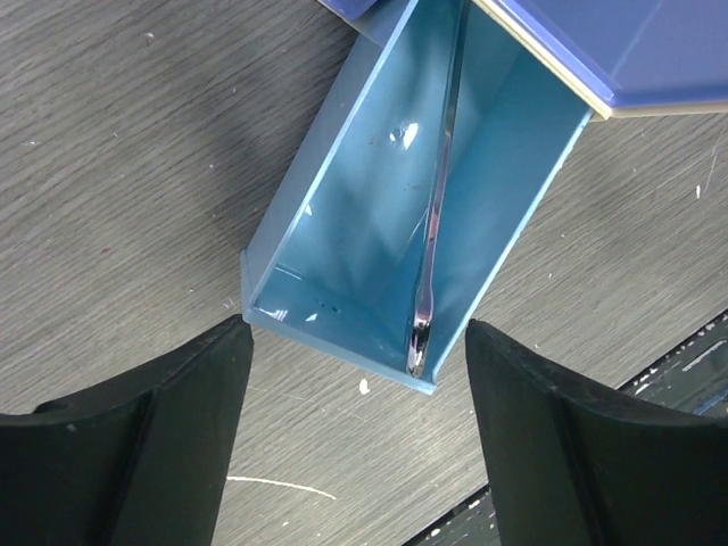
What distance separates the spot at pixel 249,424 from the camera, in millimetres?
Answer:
roughly 228 mm
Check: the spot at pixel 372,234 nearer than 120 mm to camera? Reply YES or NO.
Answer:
NO
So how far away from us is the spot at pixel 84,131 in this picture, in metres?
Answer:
roughly 0.173 m
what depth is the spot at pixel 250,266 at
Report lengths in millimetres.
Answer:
roughly 167 mm
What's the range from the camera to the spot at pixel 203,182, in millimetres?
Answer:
roughly 191 mm
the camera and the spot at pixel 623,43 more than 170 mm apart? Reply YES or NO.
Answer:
NO
